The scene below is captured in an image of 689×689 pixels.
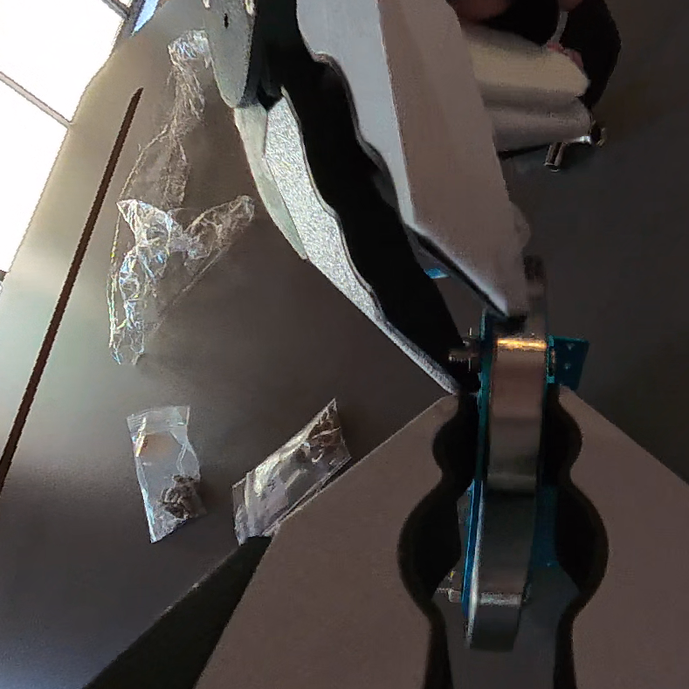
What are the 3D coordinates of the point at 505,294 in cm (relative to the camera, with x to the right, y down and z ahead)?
(3.0, -0.9, 12.8)

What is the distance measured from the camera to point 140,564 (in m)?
0.347

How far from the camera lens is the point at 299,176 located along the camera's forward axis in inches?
7.57

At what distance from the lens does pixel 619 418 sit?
19.2 centimetres

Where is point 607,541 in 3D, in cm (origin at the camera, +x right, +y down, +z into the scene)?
(3.5, 2.6, 8.5)

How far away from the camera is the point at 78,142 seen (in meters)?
0.852

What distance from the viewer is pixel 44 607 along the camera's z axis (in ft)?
1.308

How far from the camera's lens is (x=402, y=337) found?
156 millimetres

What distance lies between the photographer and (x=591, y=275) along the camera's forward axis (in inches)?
9.03

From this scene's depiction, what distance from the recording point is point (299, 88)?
0.643ft

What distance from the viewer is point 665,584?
76 mm
